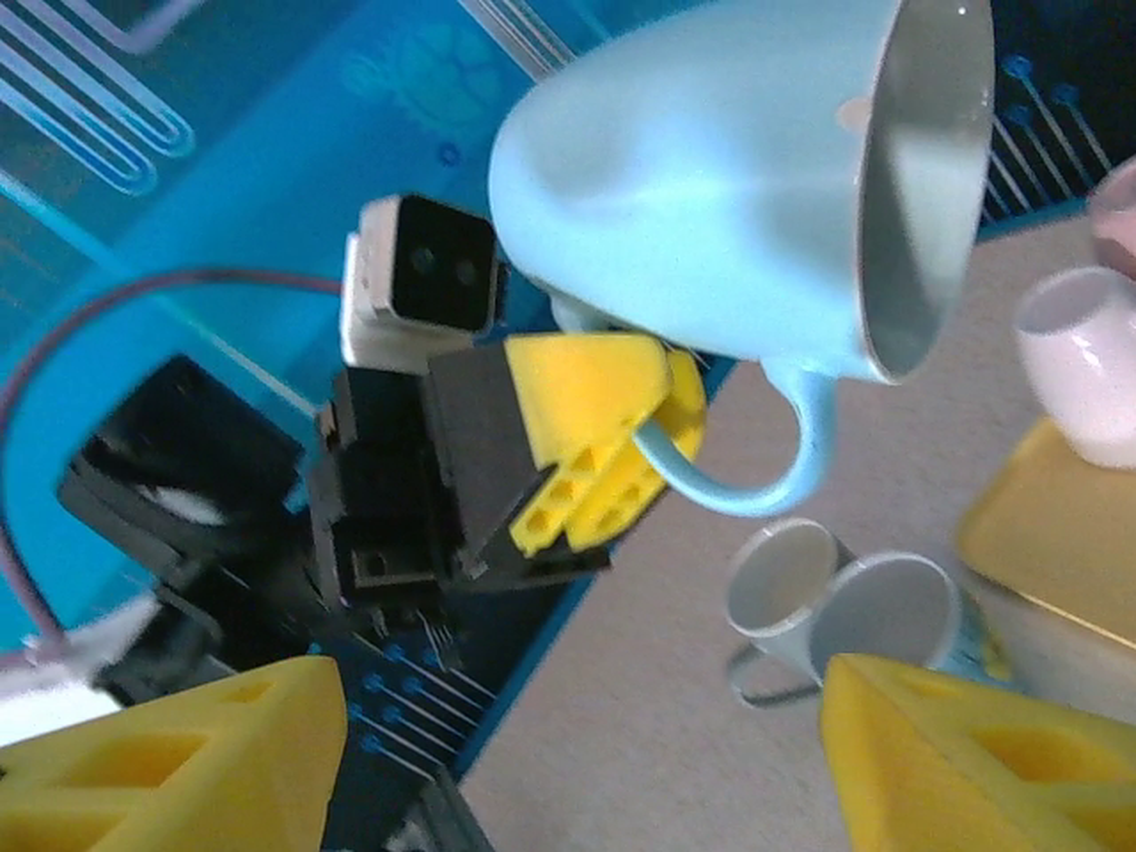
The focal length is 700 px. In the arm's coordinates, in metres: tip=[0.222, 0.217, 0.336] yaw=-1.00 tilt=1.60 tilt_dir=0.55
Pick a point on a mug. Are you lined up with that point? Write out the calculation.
Mug: at (693, 196)
Where the gripper would land, going straight down: below the image
Gap right in the image ≈ 0.056 m
Gap up in the image ≈ 0.072 m
Image right, in the arm's axes = (cos(yaw), sin(yaw)) = (cos(-1.00), sin(-1.00)) = (0.540, -0.841)
Image up, in the arm's axes = (-sin(yaw), cos(yaw)) = (0.841, 0.540)
Move = gap right × image right + gap up × image up = 0.056 × (0.540, -0.841) + 0.072 × (0.841, 0.540) = (0.091, -0.008) m
Target = tip + move = (0.222, 0.217) + (0.091, -0.008) = (0.313, 0.209) m
Length of the move = √(0.091² + (-0.008)²) = 0.091 m
Lined up (within 0.02 m)? 0.091 ≥ 0.02, so no
